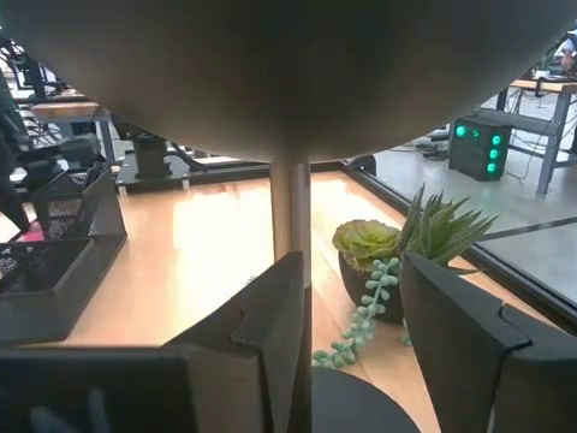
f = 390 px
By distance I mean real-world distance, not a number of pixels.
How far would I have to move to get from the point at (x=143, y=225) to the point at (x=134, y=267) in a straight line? about 12.8 centimetres
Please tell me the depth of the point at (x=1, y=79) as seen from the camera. about 41.1 centimetres
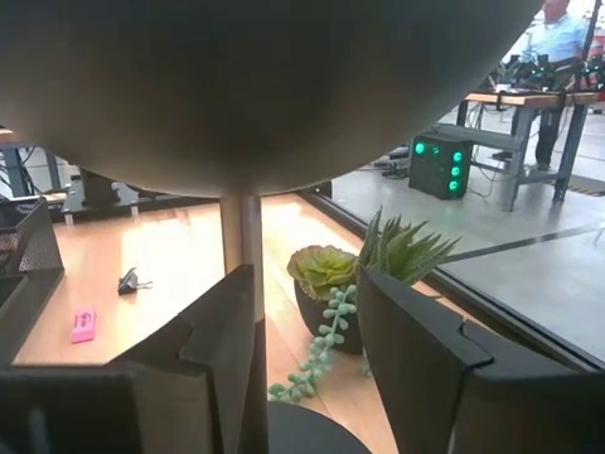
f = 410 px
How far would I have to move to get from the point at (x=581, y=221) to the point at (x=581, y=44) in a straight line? about 116.1 centimetres
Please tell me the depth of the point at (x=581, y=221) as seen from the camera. about 280.7 centimetres
